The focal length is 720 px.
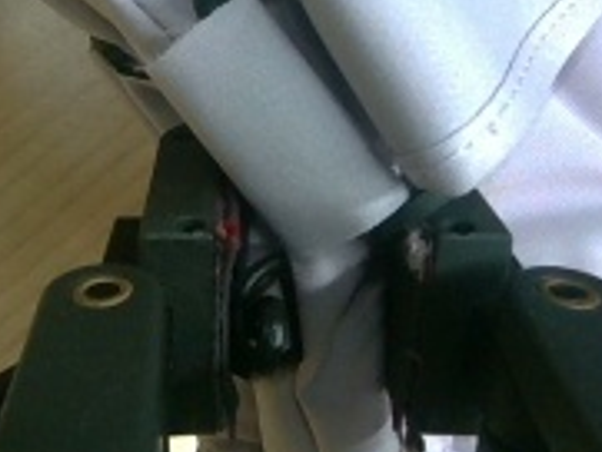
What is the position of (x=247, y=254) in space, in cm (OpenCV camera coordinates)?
(-0.7, 0.3, 8.7)

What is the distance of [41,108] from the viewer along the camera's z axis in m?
0.180

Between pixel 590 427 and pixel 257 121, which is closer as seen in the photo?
pixel 590 427

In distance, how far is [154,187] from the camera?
0.085 m

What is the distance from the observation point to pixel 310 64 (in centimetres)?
7.9

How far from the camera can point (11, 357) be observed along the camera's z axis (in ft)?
0.526

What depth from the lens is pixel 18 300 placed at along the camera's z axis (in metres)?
0.164

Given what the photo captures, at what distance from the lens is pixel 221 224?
3.21 inches

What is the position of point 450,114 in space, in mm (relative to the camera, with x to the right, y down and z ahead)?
(15, -12, 76)

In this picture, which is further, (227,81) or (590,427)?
(227,81)

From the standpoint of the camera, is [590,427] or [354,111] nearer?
[590,427]

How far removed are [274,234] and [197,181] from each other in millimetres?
11

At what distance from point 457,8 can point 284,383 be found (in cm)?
4.8

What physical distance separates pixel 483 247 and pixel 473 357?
0.042 feet

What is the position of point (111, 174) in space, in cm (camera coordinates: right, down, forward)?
(-5.0, -1.4, 18.6)

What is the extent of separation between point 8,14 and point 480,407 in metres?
0.158

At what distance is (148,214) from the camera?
0.080 metres

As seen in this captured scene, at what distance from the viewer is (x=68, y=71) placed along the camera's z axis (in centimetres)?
18.7

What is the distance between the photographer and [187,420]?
8.3 cm
